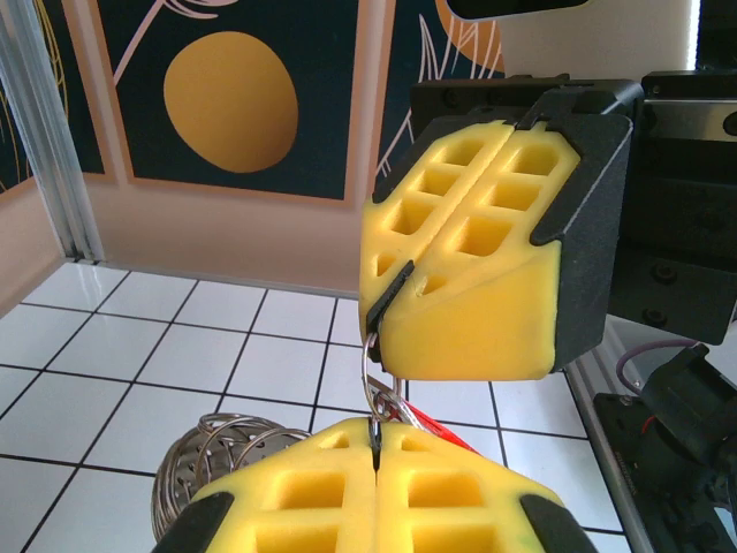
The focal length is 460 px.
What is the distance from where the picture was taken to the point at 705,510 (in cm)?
42.4

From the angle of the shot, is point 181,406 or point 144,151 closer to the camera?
point 181,406

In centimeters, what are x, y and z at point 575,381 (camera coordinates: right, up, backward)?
(25.7, -12.6, -55.7)

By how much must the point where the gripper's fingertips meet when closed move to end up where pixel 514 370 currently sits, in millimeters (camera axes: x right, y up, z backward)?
(31, 14, -5)

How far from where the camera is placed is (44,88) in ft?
1.905

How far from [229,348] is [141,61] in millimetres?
378

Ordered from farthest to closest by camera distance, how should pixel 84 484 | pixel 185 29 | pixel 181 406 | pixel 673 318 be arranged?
pixel 185 29, pixel 181 406, pixel 84 484, pixel 673 318

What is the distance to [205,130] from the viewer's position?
2.017 feet

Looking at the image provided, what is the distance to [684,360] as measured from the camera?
0.395 meters

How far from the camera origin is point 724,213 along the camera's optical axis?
0.113 meters

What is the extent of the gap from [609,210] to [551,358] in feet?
0.117

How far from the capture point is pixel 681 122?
11.4 cm

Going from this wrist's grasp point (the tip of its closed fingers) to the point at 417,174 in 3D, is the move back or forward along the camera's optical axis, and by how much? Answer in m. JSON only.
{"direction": "forward", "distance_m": 0.023}

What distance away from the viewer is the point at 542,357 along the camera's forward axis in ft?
0.322

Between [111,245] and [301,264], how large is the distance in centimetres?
30.9

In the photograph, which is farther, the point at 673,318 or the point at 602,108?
the point at 673,318

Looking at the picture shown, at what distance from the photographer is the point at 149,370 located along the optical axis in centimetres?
51.0

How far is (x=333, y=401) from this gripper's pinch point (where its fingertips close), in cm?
42.1

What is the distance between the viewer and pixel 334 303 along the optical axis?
2.101 ft

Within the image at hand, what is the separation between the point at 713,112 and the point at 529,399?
471mm

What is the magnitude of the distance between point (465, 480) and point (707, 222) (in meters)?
0.097

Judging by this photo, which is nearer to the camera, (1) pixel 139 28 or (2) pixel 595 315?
(2) pixel 595 315

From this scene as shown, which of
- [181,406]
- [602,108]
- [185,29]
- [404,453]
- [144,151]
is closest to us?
[404,453]

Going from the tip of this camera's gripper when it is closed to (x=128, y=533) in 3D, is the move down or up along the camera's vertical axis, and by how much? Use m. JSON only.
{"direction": "down", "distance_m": 0.174}

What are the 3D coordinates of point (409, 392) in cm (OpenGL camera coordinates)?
(4.9, -12.9, -52.1)

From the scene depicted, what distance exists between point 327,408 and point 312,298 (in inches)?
7.57

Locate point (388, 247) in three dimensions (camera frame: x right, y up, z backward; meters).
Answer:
(0.005, 0.007, -0.104)
